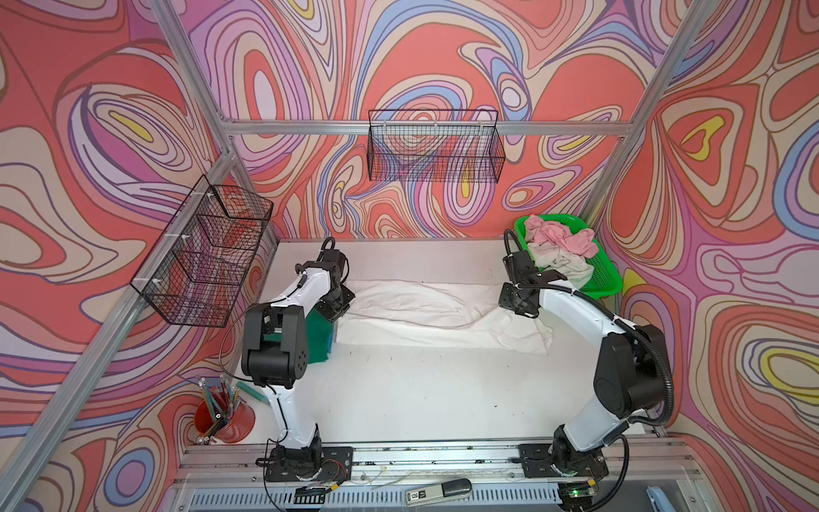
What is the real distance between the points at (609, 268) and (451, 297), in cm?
53.6
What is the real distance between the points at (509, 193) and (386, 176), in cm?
44.9
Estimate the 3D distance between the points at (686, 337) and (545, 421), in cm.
39.6
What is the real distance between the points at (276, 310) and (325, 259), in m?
0.284
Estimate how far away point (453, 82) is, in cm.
87.3
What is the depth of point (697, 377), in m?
0.735
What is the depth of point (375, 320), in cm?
96.7
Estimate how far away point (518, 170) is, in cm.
105.6
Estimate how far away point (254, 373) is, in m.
0.517
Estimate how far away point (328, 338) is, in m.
0.946
